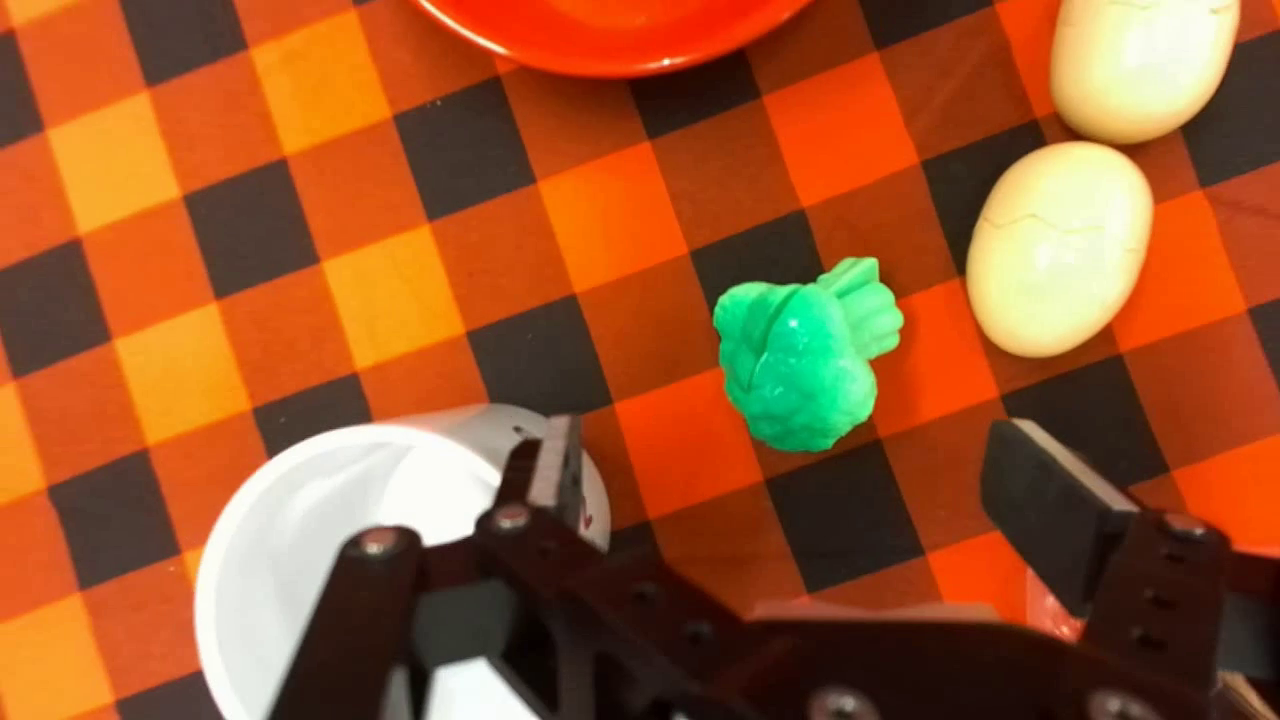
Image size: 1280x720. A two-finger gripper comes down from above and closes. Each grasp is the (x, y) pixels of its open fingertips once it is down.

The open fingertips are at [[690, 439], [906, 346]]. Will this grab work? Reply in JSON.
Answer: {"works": true}

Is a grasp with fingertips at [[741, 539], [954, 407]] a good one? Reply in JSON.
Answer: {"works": false, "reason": "misses"}

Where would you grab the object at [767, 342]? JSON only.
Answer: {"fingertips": [[695, 411], [868, 316]]}

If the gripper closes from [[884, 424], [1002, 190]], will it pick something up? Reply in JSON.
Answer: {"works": false, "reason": "finger_hits_object"}

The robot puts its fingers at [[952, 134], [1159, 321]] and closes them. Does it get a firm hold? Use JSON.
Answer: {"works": true}

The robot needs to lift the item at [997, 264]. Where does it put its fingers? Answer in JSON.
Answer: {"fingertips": [[981, 390], [1086, 127]]}

